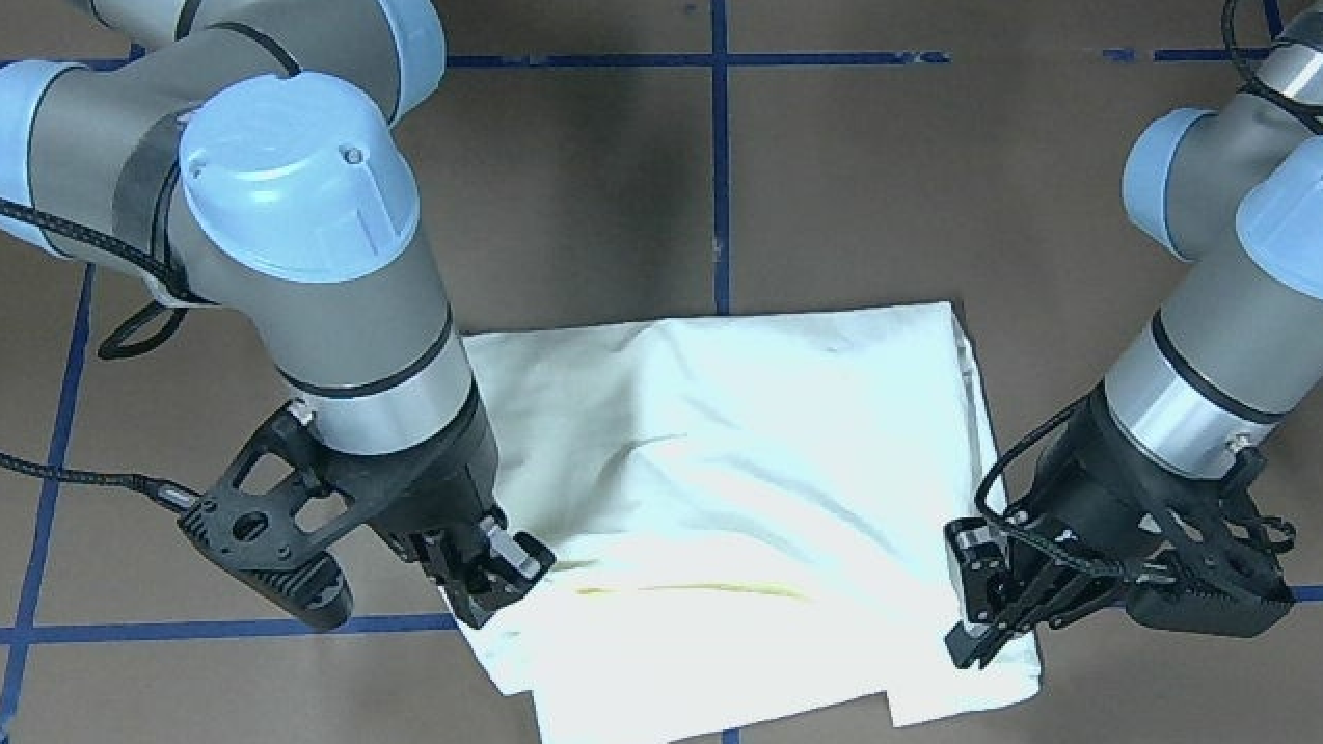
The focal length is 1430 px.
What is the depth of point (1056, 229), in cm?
95.6
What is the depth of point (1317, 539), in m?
0.872
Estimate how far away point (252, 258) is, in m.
0.523
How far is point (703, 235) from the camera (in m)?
0.936
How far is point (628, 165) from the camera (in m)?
0.958
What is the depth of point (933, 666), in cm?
80.1
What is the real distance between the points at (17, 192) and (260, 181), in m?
0.135
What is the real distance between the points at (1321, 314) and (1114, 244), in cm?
35.7
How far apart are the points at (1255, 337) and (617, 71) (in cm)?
53.5
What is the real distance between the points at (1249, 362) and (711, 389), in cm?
35.7
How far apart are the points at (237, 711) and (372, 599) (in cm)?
9.3
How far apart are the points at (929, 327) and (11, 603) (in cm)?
55.3
